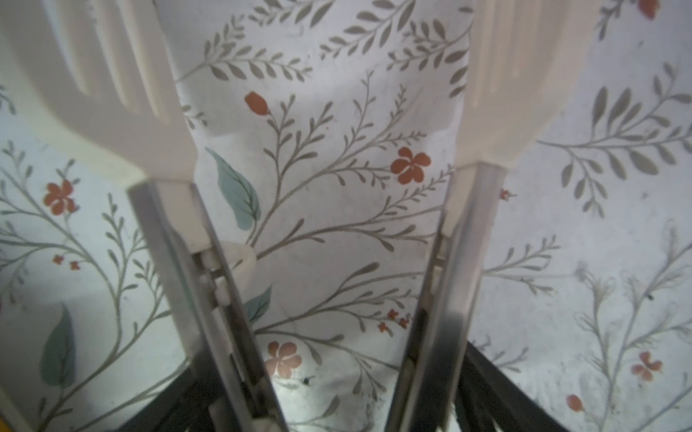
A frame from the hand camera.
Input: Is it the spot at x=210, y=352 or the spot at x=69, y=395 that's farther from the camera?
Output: spot at x=69, y=395
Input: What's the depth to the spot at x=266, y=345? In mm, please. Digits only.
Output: 101
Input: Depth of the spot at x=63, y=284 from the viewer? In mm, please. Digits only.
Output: 97
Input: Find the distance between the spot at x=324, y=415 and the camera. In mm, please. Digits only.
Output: 104
